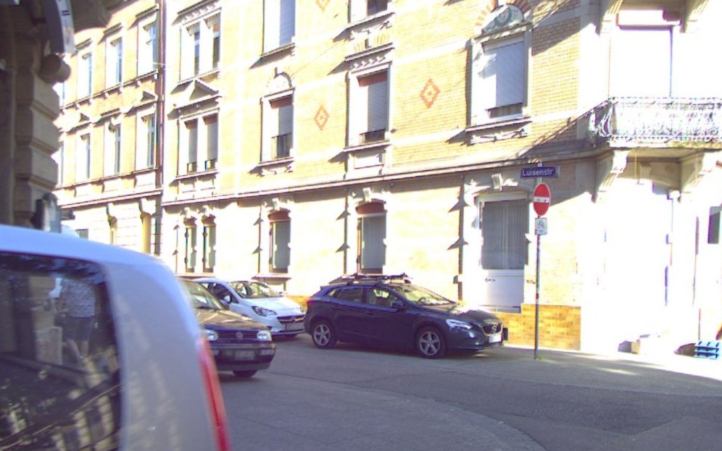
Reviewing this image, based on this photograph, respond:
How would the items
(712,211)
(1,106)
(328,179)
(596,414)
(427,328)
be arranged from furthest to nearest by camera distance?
(328,179), (712,211), (427,328), (596,414), (1,106)

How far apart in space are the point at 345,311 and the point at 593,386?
232 inches

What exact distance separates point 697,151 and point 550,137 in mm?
2737

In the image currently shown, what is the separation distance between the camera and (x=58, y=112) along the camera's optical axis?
708 cm

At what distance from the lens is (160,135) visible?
26685 mm

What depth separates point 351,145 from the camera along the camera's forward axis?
20.2m

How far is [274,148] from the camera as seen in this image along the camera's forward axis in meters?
22.8

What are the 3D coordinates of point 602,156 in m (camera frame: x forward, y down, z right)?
(15.91, -1.33, 4.83)

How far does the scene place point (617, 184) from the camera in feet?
52.2

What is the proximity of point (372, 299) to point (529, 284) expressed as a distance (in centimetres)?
376

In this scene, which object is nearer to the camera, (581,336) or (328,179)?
(581,336)

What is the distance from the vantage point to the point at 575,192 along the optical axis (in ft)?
53.0

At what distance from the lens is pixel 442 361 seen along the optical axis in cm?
1321

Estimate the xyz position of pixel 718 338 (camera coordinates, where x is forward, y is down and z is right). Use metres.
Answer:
(15.40, 2.20, 6.90)

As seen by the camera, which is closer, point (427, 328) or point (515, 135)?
point (427, 328)

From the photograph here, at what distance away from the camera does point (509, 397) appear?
360 inches

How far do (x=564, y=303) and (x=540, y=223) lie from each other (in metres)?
3.33

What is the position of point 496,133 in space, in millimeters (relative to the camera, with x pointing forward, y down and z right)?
(17467, -1994, 2996)

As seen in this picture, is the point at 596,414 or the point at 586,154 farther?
the point at 586,154

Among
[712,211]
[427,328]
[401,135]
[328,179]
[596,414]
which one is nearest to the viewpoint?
[596,414]

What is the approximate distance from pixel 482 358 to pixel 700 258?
220 inches

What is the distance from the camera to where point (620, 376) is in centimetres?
1169

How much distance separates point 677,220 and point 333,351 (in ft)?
24.8
